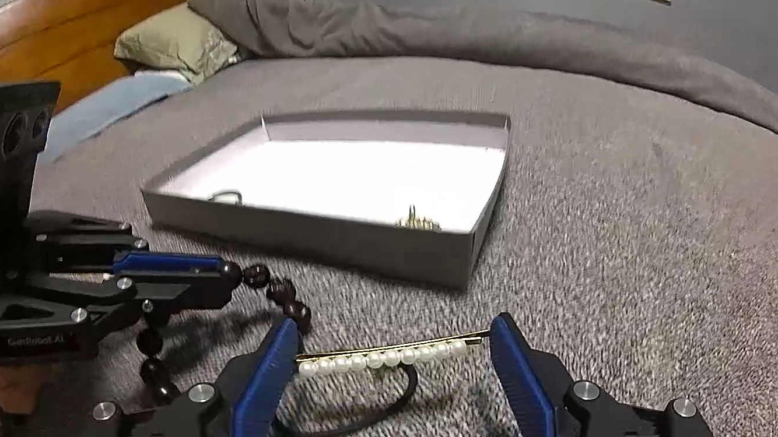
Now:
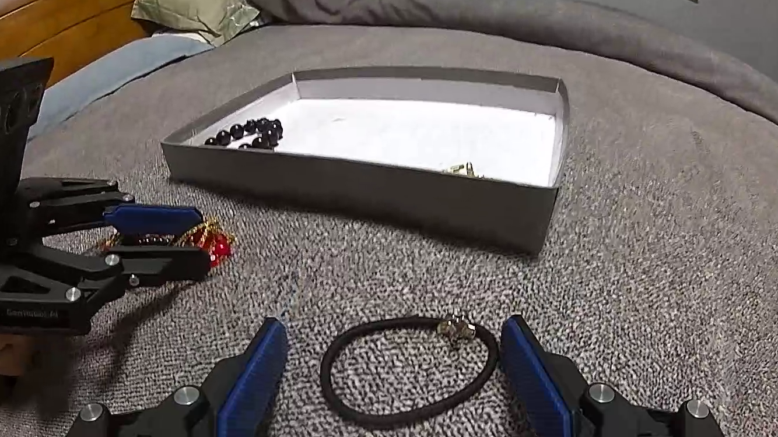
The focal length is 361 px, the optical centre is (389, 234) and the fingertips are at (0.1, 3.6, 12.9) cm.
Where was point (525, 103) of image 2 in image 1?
[477, 139]
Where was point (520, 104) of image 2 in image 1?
[472, 141]
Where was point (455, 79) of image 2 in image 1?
[411, 120]
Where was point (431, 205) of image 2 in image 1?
[368, 251]
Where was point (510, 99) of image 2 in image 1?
[462, 137]
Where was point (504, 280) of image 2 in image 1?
[430, 315]
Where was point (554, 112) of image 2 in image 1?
[504, 146]
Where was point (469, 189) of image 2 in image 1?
[398, 236]
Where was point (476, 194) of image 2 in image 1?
[404, 240]
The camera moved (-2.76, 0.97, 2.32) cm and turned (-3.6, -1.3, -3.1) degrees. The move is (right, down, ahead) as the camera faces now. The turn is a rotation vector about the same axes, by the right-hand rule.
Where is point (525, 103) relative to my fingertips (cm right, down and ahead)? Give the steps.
Same point in image 1: (477, 139)
Lens distortion: too large to triangulate
Depth by eye ≈ 28.7 cm
Right of the camera ≈ 12.0 cm
Down from the camera ≈ -11.6 cm
From the fingertips = (right, down, depth) - fingertips = (12.0, -11.6, 28.7) - (0.1, 3.6, 12.9) = (11.9, -15.2, 15.8) cm
Between the fingers? no
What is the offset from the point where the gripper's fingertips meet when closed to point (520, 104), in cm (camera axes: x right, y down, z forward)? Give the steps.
Same point in image 1: (472, 141)
Lens distortion: too large to triangulate
Depth by eye ≈ 29.0 cm
Right of the camera ≈ 11.6 cm
Down from the camera ≈ -11.5 cm
From the fingertips = (right, down, depth) - fingertips = (11.6, -11.5, 29.0) - (0.1, 3.6, 12.9) = (11.5, -15.1, 16.1) cm
Between the fingers? no
